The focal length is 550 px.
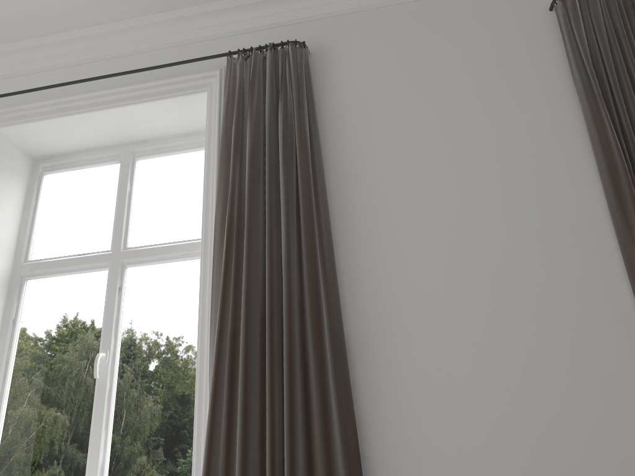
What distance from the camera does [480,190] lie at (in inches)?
81.7

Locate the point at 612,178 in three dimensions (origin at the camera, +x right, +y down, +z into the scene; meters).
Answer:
(1.03, -0.21, 1.93)

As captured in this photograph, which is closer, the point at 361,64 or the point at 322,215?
the point at 322,215

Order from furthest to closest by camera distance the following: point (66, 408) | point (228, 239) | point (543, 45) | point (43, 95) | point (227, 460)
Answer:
point (43, 95) > point (66, 408) > point (543, 45) > point (228, 239) > point (227, 460)

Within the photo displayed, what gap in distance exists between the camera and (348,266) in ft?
6.75

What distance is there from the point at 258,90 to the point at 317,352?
1153 millimetres

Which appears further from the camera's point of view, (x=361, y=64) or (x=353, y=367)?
(x=361, y=64)

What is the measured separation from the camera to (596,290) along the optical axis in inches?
72.9

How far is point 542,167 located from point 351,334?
3.12ft

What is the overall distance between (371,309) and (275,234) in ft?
1.45

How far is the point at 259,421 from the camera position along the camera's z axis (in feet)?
5.86

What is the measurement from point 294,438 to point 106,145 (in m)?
1.98

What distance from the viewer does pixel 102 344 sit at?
249 cm

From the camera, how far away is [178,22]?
8.79 ft

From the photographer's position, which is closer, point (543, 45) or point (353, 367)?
point (353, 367)

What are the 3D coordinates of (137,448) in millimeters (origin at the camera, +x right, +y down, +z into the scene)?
(-752, 882, 2305)

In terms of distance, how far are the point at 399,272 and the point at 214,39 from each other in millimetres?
1488

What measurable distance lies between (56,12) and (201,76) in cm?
78

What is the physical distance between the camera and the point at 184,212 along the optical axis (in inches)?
107

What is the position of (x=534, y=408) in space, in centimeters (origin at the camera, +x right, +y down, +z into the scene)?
(69, 54, 175)

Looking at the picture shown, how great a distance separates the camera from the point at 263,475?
5.65ft

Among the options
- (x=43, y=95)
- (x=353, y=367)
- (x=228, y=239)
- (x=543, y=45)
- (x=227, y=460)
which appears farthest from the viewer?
(x=43, y=95)

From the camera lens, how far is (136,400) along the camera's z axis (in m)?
2.39
